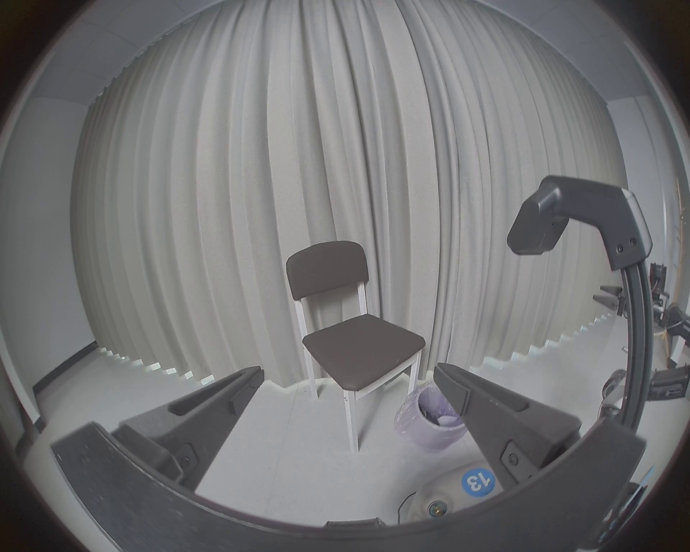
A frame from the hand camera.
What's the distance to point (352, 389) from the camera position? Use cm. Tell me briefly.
From where the picture was taken, point (352, 389) is about 48.4 cm away.
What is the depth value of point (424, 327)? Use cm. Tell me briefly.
Point (424, 327) appears at a camera distance of 87.3 cm.
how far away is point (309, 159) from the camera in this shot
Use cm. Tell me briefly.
In this image, the depth of point (309, 159) is roughly 73.7 cm.
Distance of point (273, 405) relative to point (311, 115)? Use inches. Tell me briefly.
distance from point (311, 115) to point (273, 405) is roughly 57.9 in
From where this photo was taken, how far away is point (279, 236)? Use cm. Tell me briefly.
Point (279, 236) sits 81.9 cm from the camera.
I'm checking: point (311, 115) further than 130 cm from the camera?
no
